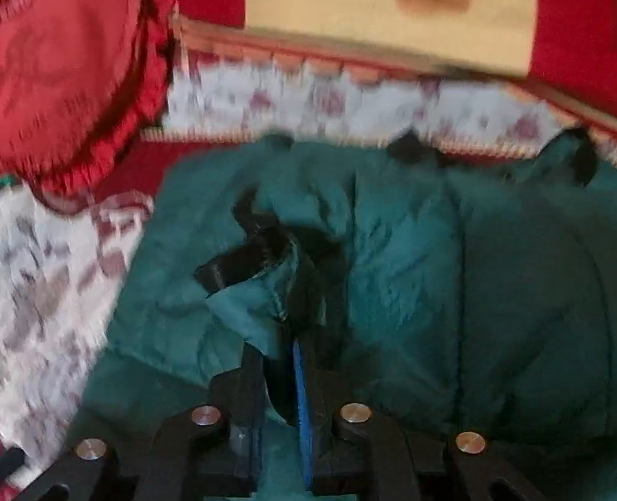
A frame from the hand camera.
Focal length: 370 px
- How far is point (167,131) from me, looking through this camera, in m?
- 0.427 m
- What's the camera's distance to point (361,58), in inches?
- 11.1 in
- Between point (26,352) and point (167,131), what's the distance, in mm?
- 315 mm
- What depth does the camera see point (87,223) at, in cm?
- 40.8 cm
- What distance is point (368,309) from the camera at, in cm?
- 19.1 cm
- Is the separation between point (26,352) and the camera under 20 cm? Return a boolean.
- false
